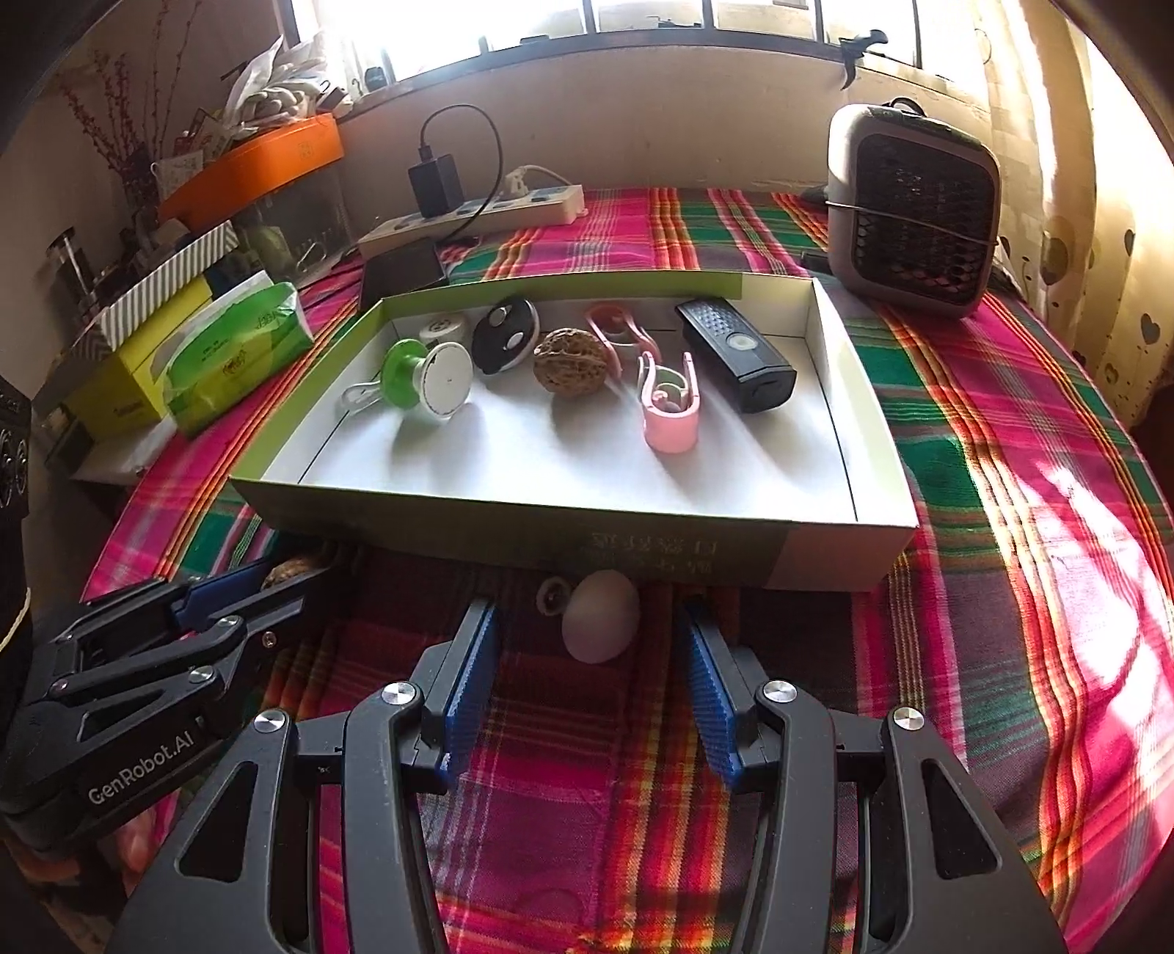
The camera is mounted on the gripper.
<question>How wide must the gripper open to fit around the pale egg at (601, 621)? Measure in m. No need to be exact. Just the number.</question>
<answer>0.02</answer>
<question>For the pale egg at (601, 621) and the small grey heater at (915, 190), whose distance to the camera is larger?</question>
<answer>small grey heater</answer>
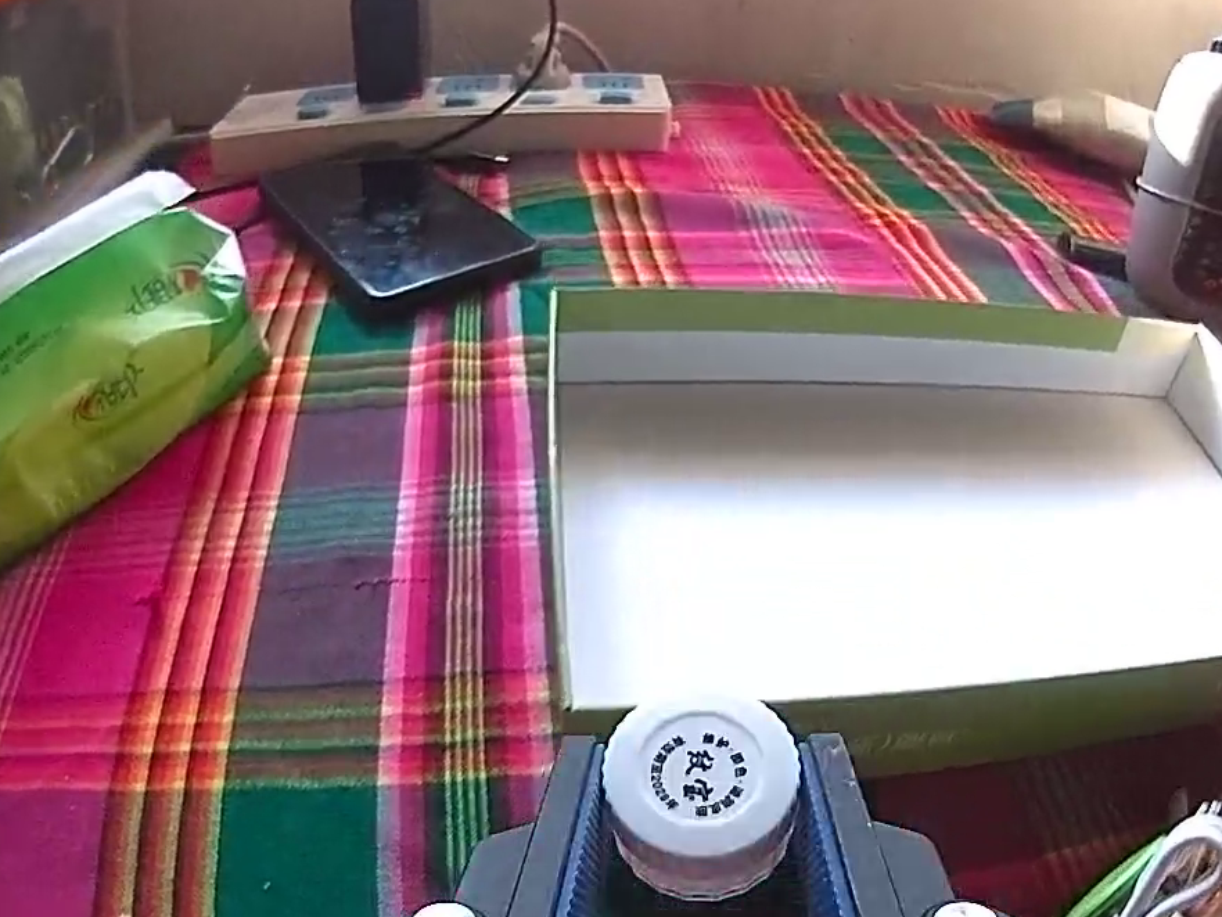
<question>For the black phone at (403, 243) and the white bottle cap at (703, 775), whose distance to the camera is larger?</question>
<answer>black phone</answer>
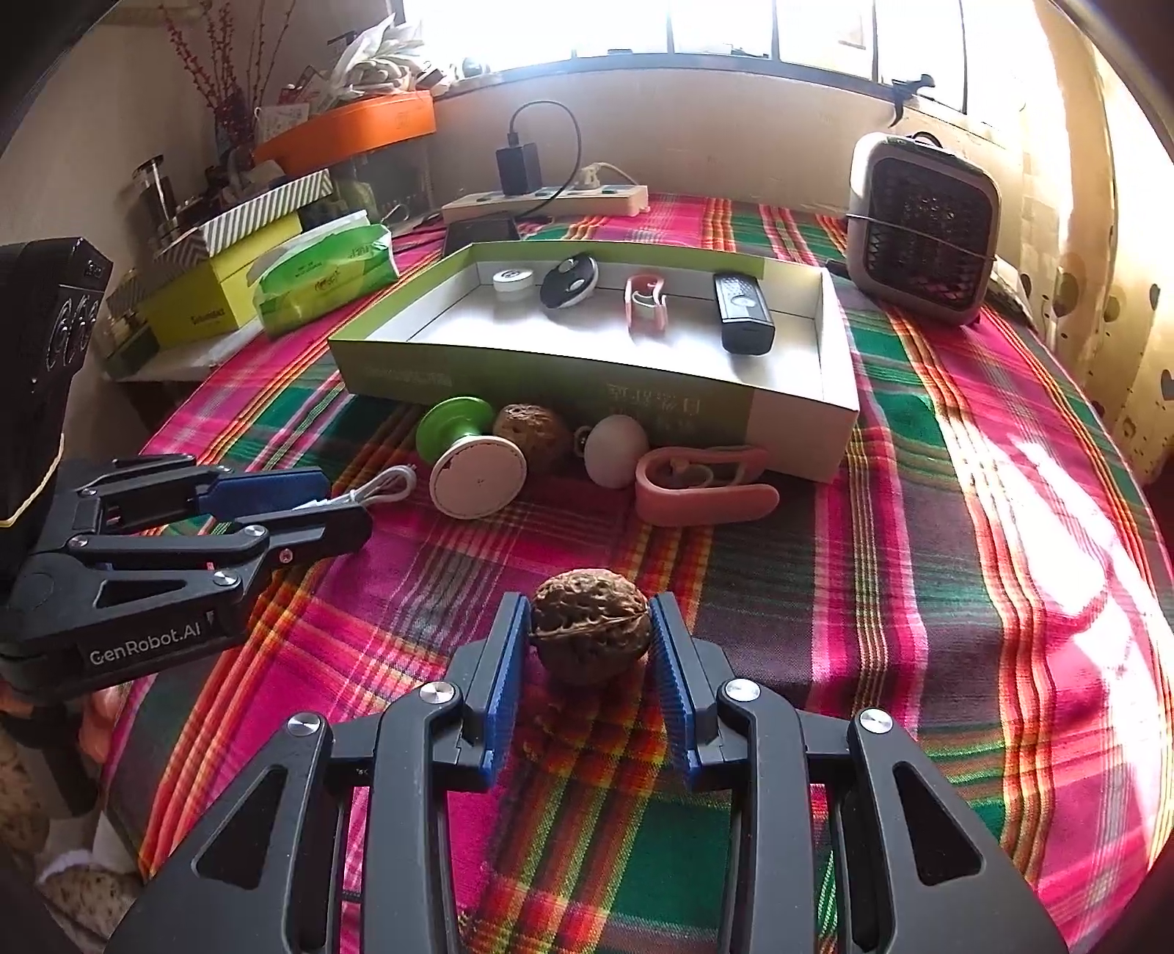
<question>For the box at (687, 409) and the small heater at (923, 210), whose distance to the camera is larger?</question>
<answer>small heater</answer>
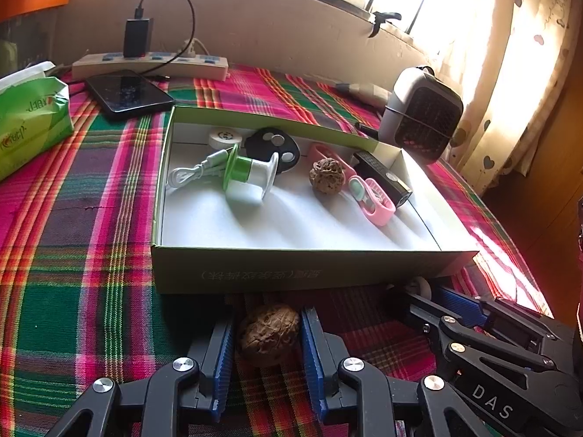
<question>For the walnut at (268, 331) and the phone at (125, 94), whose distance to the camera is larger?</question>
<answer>phone</answer>
